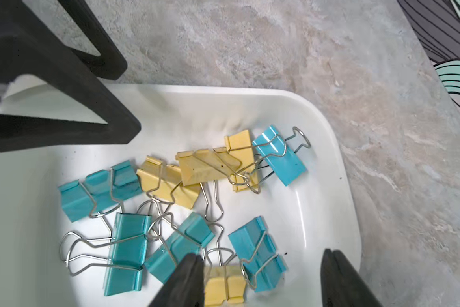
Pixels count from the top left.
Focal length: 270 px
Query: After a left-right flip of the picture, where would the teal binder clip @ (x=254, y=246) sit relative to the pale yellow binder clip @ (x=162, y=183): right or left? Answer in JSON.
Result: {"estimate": "left"}
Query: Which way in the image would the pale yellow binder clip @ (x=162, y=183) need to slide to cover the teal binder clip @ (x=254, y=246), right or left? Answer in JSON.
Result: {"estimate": "right"}
